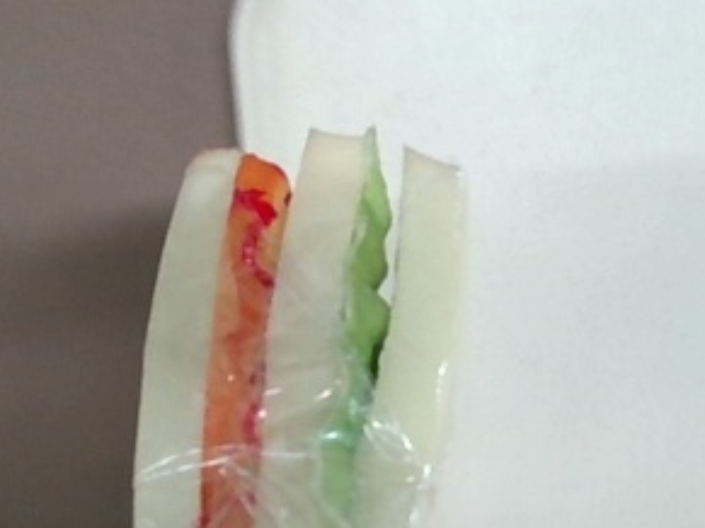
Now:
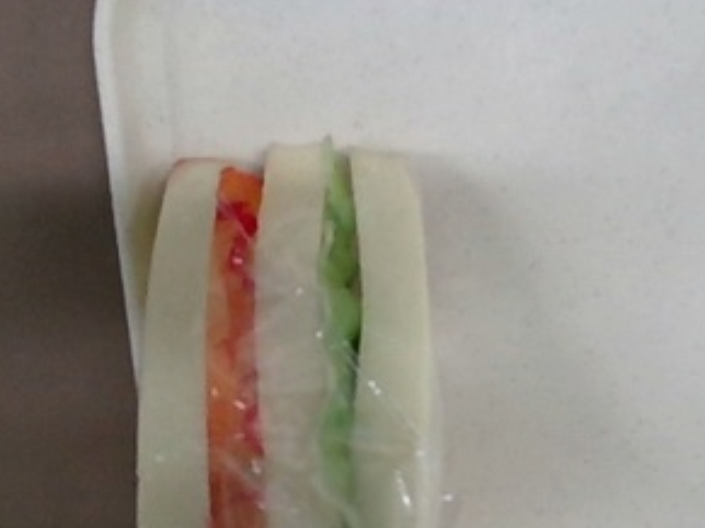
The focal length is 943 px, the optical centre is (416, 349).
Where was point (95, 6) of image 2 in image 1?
[234, 25]
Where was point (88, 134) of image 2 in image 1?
[223, 110]
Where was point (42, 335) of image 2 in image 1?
hidden
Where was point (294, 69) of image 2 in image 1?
[363, 66]
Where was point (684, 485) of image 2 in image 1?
[621, 344]
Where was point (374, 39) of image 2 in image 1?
[415, 47]
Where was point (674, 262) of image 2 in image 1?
[611, 192]
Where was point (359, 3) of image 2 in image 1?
[405, 23]
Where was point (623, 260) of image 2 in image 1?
[578, 191]
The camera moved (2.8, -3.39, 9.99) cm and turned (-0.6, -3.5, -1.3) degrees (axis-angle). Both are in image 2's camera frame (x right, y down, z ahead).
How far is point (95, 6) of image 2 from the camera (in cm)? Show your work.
In image 1: (234, 25)
Lens distortion: small
Corrected for the turn = (234, 25) rotated by (0.6, 3.5, 1.3) degrees = (300, 14)
Shift in x = 300 - 95 = 205 px
Pixels from centre = 300 - 416 = -116 px
Depth = (focal length * move right - pixels from centre * move ahead) / shift = (943 * 2.8 - (-116) * 9.99) / 205 = (2640.4 - (-1158.84)) / 205 = 3799.24 / 205 = 18.5 cm
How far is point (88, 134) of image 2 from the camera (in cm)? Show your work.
In image 1: (223, 110)
Lens distortion: small
Corrected for the turn = (223, 110) rotated by (0.6, 3.5, 1.3) degrees = (287, 98)
Shift in x = 287 - 88 = 199 px
Pixels from centre = 287 - 416 = -129 px
Depth = (focal length * move right - pixels from centre * move ahead) / shift = (943 * 2.8 - (-129) * 9.99) / 199 = (2640.4 - (-1288.71)) / 199 = 3929.11 / 199 = 19.7 cm
